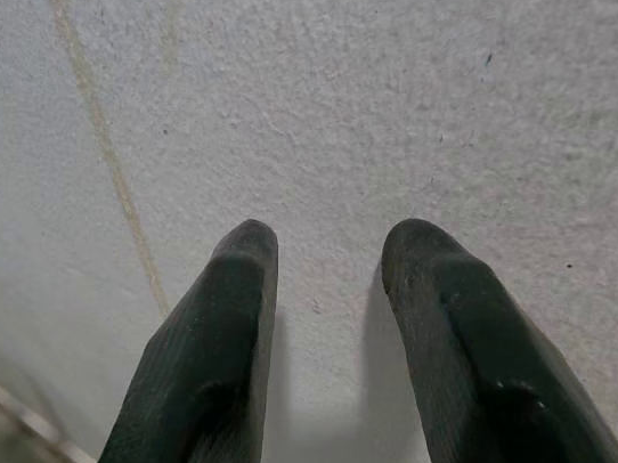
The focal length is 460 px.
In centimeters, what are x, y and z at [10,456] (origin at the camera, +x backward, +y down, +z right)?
(-83.1, 40.8, -54.1)

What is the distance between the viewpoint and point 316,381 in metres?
0.180

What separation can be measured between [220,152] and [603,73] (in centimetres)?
9.1

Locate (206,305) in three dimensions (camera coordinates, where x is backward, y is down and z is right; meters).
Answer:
(-0.068, 0.011, -0.015)

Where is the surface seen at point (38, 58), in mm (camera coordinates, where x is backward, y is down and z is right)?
(-146, -56, -89)

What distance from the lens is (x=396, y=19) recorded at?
84mm

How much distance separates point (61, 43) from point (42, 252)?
0.153 m

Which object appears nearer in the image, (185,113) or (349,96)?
(349,96)

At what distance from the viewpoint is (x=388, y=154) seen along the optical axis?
10.1 cm

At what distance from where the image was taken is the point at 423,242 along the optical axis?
0.104 metres

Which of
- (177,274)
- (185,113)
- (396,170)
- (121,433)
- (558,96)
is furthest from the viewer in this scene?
(177,274)

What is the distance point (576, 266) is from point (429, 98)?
0.046 meters

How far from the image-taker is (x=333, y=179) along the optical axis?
114mm

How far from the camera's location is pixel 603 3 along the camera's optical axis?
6.9 cm

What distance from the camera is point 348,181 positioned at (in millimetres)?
112

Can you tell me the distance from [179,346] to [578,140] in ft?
0.244

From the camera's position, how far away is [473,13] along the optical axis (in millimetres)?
77

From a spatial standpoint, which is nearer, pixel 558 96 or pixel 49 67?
pixel 558 96

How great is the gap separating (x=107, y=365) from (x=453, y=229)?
0.970 feet

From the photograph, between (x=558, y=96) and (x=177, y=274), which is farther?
(x=177, y=274)

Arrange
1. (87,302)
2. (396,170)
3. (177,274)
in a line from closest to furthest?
(396,170) < (177,274) < (87,302)

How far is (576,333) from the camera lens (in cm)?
10.7
